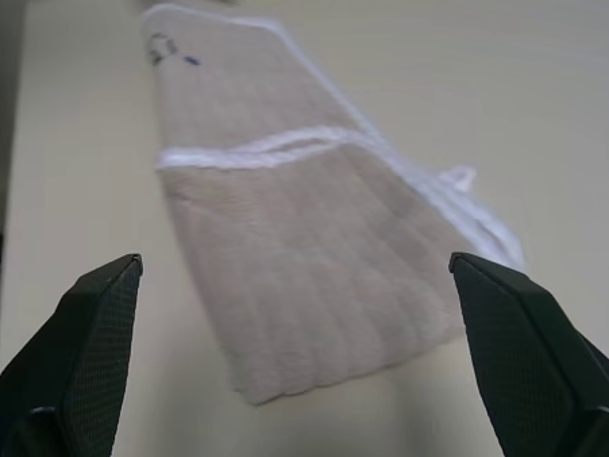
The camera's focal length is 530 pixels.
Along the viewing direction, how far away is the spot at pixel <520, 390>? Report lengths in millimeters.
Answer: about 99 mm
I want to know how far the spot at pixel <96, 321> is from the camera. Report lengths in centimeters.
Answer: about 9.4 cm
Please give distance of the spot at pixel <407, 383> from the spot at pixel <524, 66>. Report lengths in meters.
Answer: about 0.275 m
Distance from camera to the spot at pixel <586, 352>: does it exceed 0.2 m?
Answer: no
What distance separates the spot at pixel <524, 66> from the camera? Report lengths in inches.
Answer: about 15.2 in
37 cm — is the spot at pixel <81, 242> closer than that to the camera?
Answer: yes
